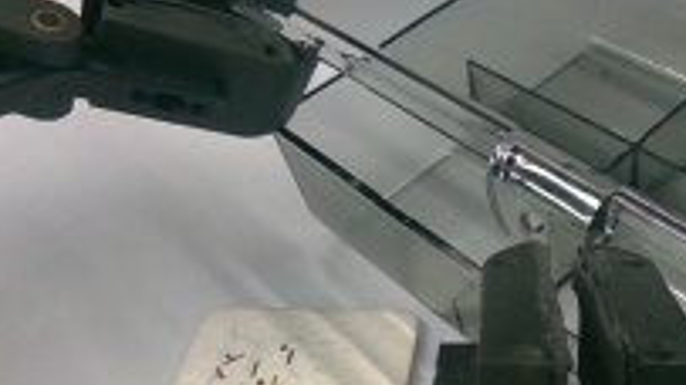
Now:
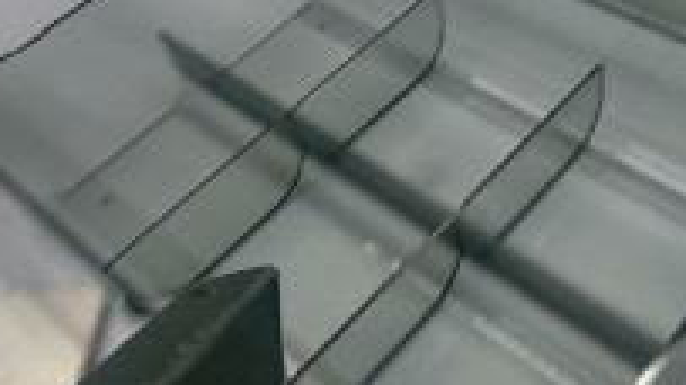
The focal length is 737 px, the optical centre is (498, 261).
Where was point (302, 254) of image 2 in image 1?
hidden
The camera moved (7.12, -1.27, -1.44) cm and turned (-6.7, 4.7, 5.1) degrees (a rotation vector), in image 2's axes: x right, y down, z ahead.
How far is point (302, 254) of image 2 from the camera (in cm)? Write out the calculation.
Same point in image 1: hidden, so can't triangulate
Depth by eye ≈ 20.1 cm
